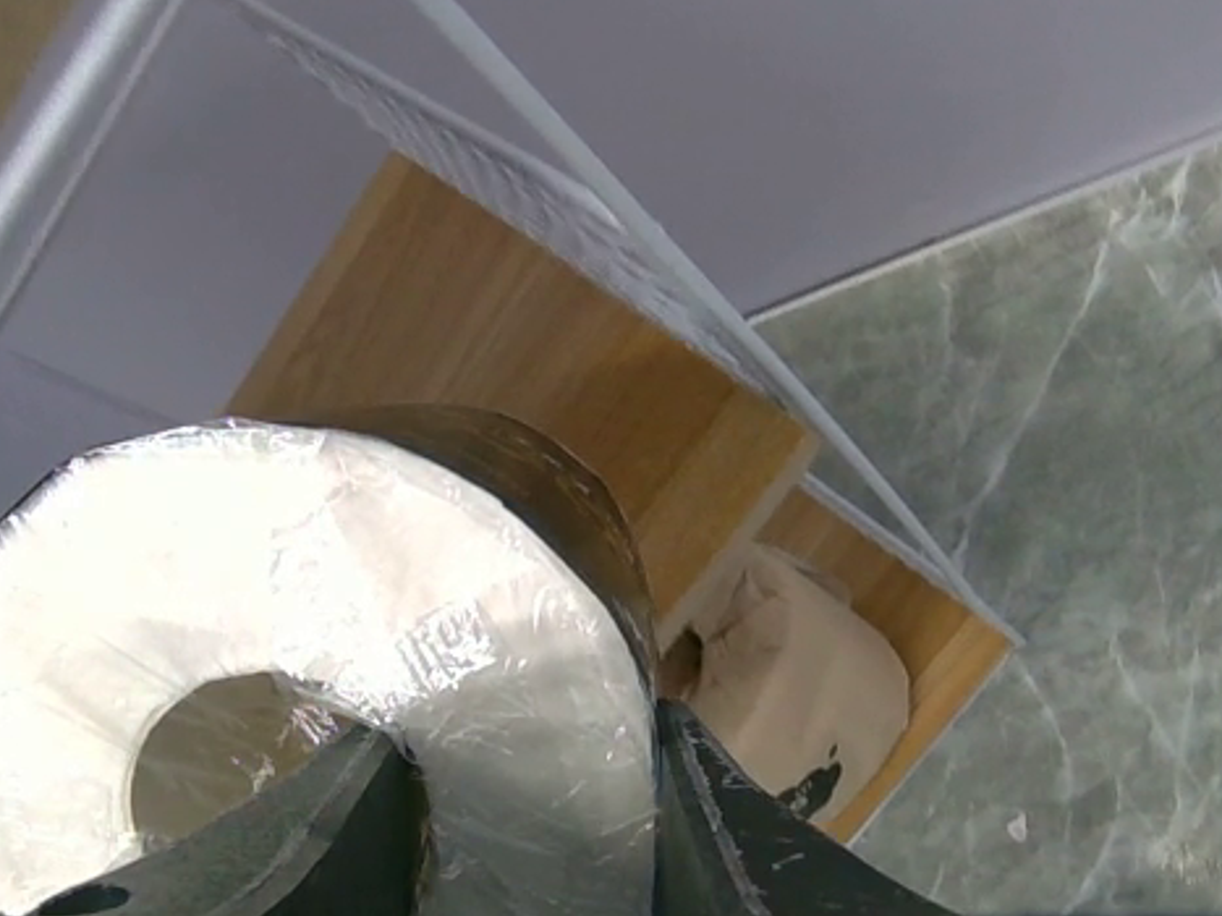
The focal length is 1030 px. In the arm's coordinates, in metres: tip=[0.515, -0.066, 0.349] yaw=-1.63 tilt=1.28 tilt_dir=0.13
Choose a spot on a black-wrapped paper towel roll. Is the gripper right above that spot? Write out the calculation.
Black-wrapped paper towel roll: at (92, 671)
Spot straight below the gripper: (542, 719)
Error right in the picture: about -0.033 m
Error up in the picture: about -0.001 m
Picture right, in the arm's axes = (cos(yaw), sin(yaw)) = (cos(-1.63), sin(-1.63)) = (-0.059, -0.998)
Picture up, in the arm's axes = (-sin(yaw), cos(yaw)) = (0.998, -0.059)
Move = error right * picture right + error up * picture up = -0.033 * (-0.059, -0.998) + (-0.001) * (0.998, -0.059) = (0.001, 0.033) m
New position = tip + move = (0.515, -0.066) + (0.001, 0.033) = (0.516, -0.033) m
Distance to move = sqrt(0.001^2 + 0.033^2) = 0.033 m
Lined up (within 0.02 m)? 0.033 >= 0.02, so no
